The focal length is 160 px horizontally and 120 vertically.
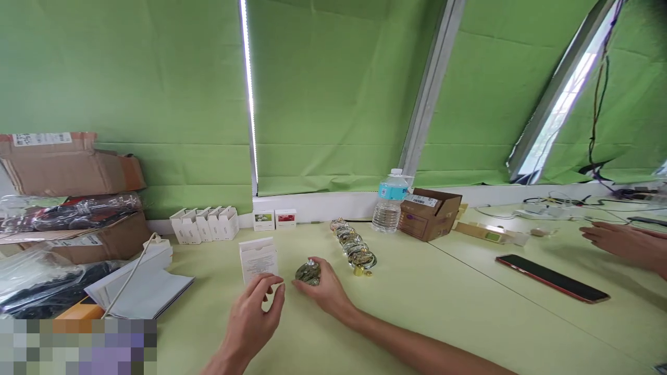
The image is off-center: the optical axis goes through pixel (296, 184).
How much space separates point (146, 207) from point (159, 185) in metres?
0.109

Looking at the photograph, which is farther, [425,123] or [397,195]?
[425,123]

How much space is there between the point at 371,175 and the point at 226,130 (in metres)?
0.667

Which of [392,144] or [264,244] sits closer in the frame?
[264,244]

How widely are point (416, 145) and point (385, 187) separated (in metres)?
0.379

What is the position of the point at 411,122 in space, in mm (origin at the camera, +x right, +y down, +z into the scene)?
(495, -352, 701)

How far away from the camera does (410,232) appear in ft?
1.951

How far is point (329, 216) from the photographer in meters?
0.698

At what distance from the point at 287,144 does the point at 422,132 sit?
58.9 cm

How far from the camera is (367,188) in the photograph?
2.664 feet

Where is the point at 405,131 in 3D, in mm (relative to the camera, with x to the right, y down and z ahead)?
(488, -311, 730)

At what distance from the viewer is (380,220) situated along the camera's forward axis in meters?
0.616

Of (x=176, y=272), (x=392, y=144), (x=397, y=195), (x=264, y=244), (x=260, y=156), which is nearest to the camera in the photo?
(x=264, y=244)

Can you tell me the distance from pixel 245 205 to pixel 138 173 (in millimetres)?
374

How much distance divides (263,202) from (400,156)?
69.4 centimetres

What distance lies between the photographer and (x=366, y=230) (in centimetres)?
63.5

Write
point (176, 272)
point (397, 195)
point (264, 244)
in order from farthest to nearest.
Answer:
point (397, 195)
point (176, 272)
point (264, 244)

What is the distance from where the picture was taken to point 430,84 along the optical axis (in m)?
0.623

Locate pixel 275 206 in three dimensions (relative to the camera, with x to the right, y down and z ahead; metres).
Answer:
(-0.079, 0.112, 0.625)

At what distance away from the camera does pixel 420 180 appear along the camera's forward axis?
2.884 feet

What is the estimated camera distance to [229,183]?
600 millimetres

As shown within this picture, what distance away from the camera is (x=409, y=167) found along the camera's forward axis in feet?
2.526

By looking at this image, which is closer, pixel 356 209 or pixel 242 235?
pixel 242 235
